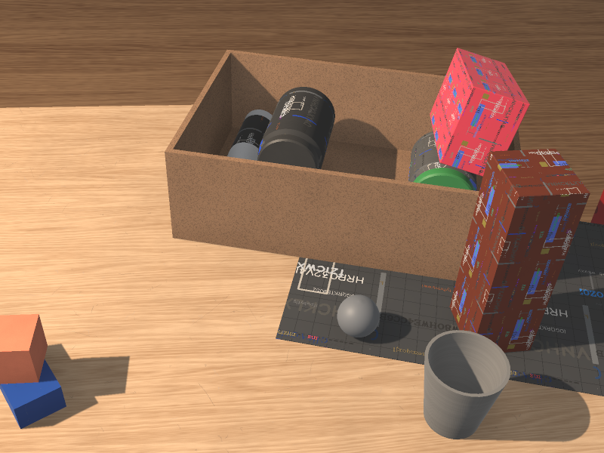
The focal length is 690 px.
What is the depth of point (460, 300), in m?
0.712
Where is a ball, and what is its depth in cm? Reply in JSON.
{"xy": [358, 315], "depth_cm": 67.8}
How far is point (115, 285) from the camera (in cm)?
74.9
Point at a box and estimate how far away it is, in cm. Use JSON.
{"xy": [476, 112], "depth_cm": 72.6}
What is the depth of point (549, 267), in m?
0.628
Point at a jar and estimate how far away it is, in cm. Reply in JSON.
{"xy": [299, 129], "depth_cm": 81.0}
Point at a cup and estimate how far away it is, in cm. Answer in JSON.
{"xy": [463, 373], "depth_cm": 63.8}
